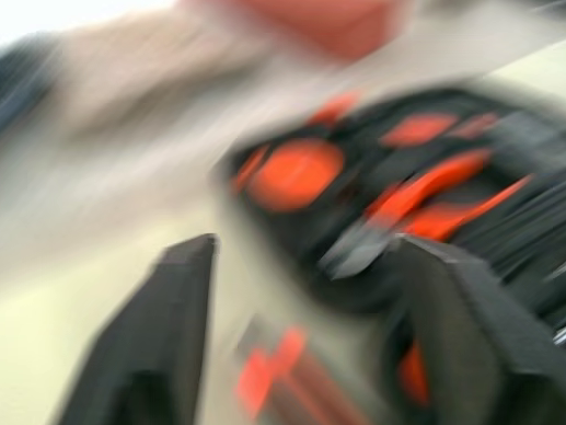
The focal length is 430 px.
Between the spot at (141, 29) and the spot at (428, 211), how far is it? (in meters) Just the number.
=> 0.403
What is the distance between the camera and the spot at (141, 29)? (in meters) Just the number.
=> 0.495
Depth reading at the spot at (455, 134)? (in meters) Just the number.
=> 0.315
What distance is there between the spot at (328, 278) and the spot at (547, 200)? (in meters) Just the number.
=> 0.151
Any idea how far the spot at (103, 106) is from the spot at (34, 229)? (in meters) Just the number.
=> 0.132
